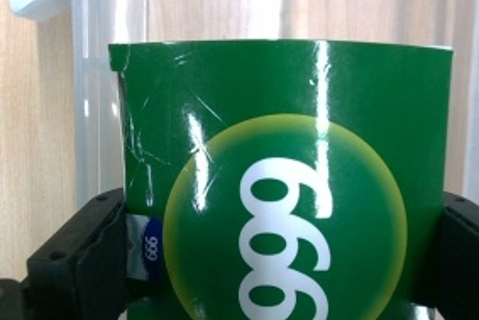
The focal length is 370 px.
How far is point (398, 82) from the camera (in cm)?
7.4
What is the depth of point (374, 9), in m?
0.213
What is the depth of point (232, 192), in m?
0.075
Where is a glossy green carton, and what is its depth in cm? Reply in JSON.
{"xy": [283, 134], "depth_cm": 7.2}
